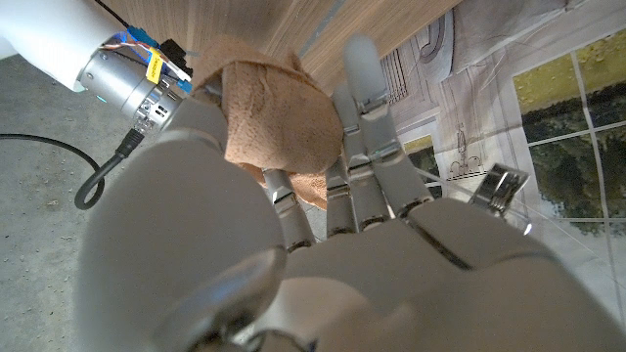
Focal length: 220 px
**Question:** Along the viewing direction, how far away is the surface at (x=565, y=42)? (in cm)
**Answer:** 36.5 cm

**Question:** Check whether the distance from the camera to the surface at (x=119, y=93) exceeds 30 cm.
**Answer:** no

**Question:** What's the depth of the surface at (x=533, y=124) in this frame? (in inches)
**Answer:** 15.9 in

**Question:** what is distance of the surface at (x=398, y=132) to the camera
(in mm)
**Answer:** 674 mm

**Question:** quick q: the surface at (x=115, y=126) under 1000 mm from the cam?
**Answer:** yes

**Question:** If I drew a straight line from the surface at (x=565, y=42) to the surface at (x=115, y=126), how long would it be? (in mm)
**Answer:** 1011 mm

